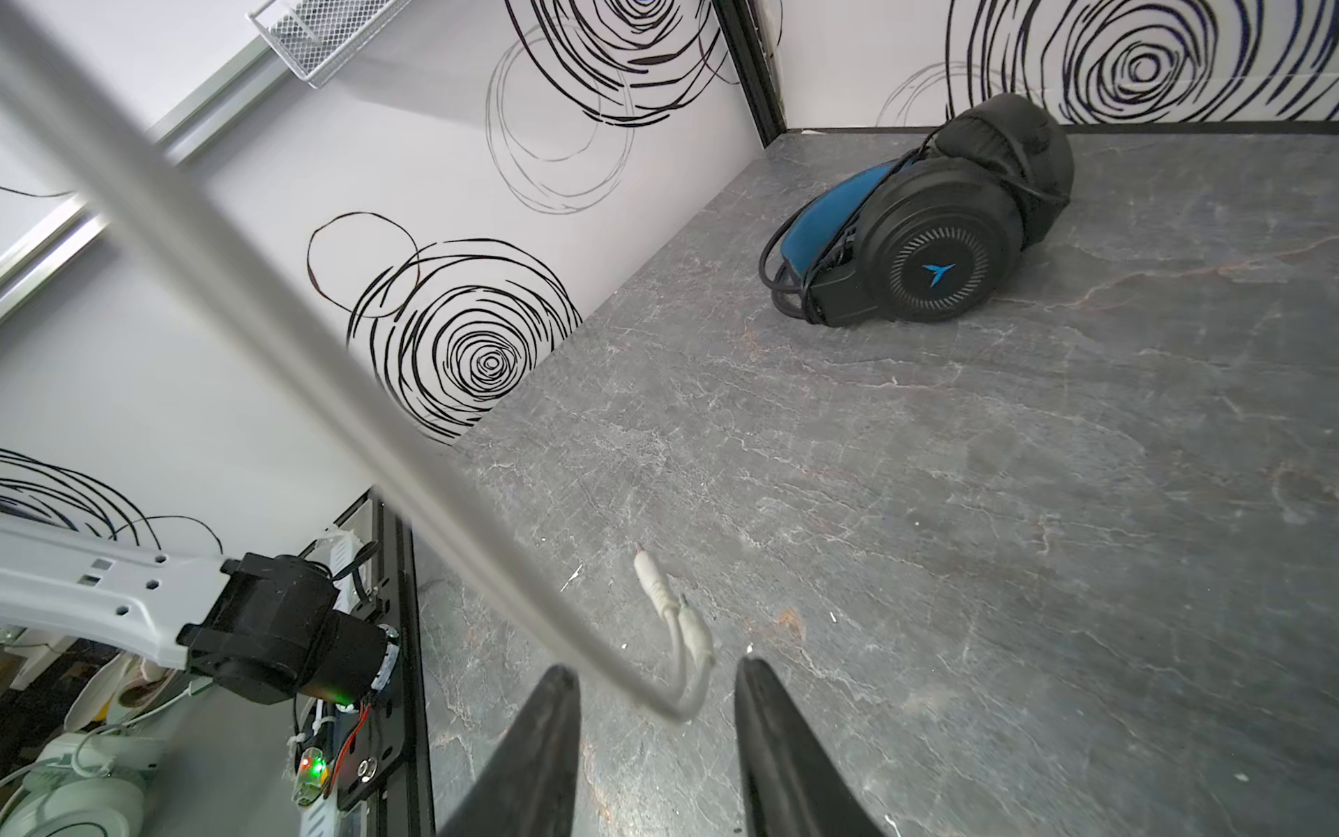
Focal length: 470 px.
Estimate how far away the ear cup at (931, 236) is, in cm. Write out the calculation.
True size ≈ 9.8 cm
Opposite edges: (890, 178), (979, 302)
Size in the image = √((979 − 890)² + (302 − 178)²) = 153 px
Depth = focal length × true size ÷ size in the image = 470 × 9.8 ÷ 153 = 30.1 cm
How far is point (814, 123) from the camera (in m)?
0.674
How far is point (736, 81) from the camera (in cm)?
68.4
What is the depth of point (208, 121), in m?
0.449
